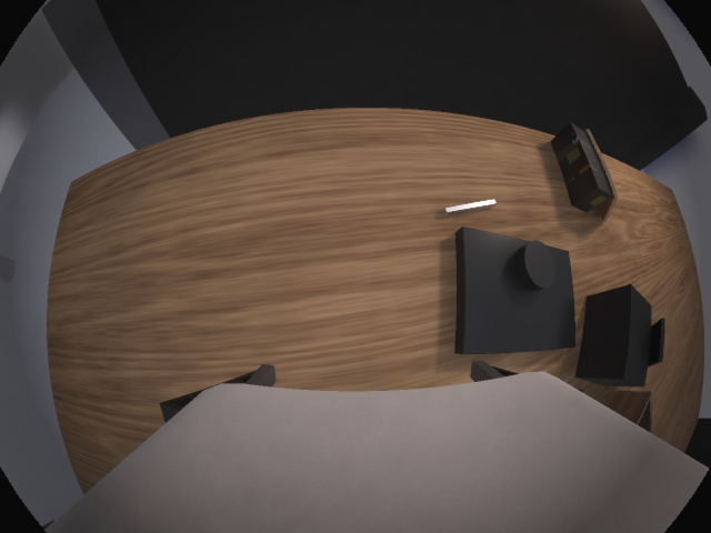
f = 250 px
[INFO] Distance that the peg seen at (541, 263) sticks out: 1.5cm
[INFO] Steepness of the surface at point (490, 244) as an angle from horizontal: 0 degrees
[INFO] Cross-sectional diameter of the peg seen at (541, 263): 4.2cm
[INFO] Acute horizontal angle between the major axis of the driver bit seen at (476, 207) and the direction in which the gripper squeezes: 16 degrees
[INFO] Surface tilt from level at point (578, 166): 90 degrees
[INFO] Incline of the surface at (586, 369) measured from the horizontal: 90 degrees
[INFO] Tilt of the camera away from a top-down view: 16 degrees
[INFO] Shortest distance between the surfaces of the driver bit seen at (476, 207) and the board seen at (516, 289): 1.5cm
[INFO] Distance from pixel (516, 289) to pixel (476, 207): 8.0cm
